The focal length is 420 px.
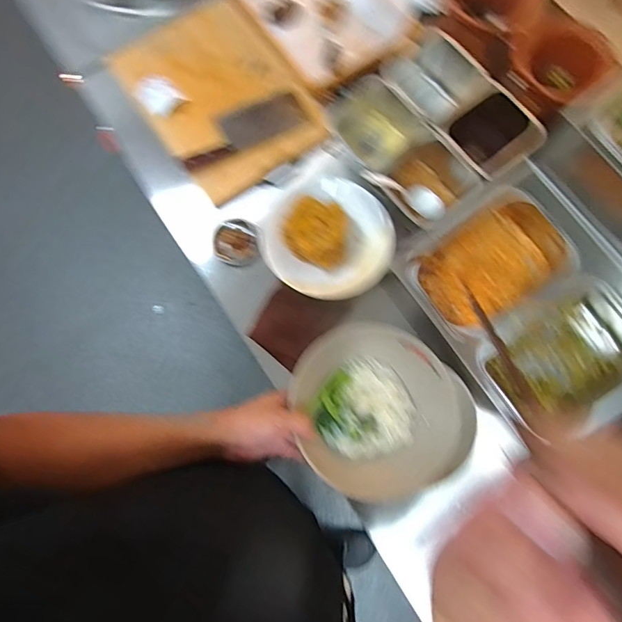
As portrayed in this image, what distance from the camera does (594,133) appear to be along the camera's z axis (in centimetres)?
60.7

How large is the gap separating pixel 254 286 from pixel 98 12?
0.83 metres

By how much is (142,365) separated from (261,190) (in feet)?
3.36

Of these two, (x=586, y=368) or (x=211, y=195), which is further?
(x=211, y=195)

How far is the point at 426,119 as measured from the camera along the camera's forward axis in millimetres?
727

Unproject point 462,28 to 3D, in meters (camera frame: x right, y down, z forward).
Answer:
(0.293, -0.546, 0.820)

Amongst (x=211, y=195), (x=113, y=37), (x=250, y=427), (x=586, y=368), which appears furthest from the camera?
(x=113, y=37)

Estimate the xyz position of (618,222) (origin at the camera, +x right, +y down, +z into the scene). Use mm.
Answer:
(548, -157, 755)

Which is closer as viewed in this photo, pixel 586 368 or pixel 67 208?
pixel 586 368

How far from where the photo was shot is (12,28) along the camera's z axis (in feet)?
6.09

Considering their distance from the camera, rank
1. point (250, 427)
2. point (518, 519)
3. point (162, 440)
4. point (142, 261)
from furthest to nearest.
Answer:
point (142, 261)
point (250, 427)
point (162, 440)
point (518, 519)

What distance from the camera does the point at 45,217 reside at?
190.3cm

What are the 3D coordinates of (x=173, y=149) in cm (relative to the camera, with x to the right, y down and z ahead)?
(-28.7, -33.5, 87.6)

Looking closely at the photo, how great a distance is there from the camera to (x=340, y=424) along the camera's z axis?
54.1 centimetres

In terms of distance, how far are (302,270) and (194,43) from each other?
58.4 cm

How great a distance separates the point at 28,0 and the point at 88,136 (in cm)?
101.5

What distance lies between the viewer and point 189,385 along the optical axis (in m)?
1.64

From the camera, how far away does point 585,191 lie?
2.561ft

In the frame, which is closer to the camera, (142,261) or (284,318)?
(284,318)

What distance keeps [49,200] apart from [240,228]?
1.55 metres

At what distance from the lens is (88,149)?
2.00 metres

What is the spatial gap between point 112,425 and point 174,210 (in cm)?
54.1

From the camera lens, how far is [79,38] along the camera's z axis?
1.08m
